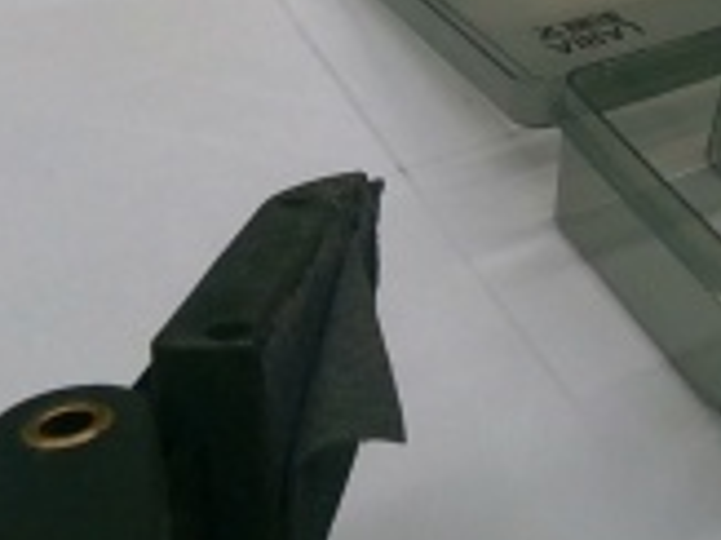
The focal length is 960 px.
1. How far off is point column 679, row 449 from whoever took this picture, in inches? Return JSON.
{"value_in": 7.0}
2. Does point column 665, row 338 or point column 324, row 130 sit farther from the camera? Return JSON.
{"value": "point column 324, row 130"}
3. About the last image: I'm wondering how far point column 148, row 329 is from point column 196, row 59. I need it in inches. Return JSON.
{"value_in": 3.6}
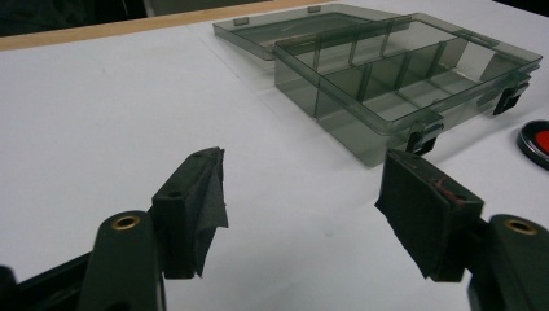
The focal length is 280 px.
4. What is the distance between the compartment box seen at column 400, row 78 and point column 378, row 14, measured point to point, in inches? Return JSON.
{"value_in": 9.3}
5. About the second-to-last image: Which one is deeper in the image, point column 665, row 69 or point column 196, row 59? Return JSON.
{"value": "point column 196, row 59"}
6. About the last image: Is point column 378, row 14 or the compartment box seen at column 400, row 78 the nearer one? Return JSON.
{"value": "compartment box seen at column 400, row 78"}
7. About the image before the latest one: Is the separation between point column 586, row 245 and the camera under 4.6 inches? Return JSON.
{"value": false}
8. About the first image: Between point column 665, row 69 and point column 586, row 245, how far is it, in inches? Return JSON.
{"value_in": 1.7}
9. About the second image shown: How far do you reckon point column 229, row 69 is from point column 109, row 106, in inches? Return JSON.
{"value_in": 4.6}
